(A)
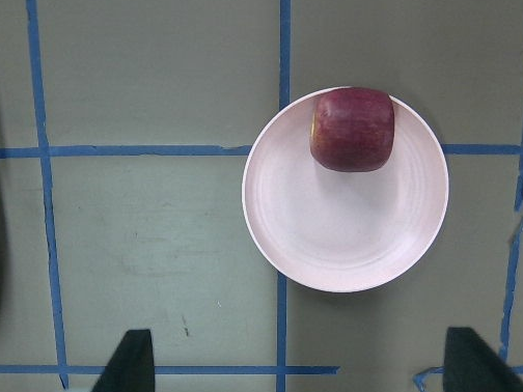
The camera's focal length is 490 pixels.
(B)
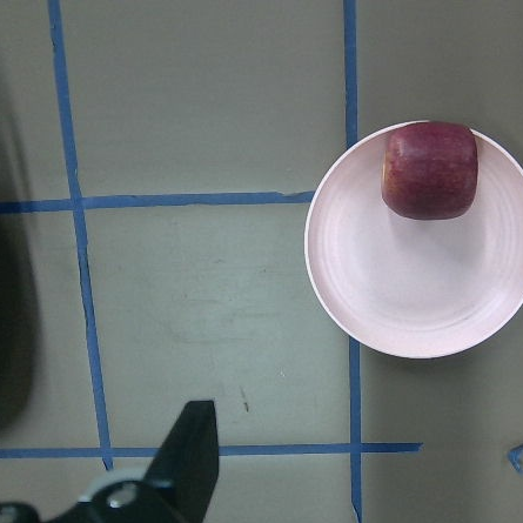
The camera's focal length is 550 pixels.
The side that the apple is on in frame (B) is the right.
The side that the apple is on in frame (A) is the right.
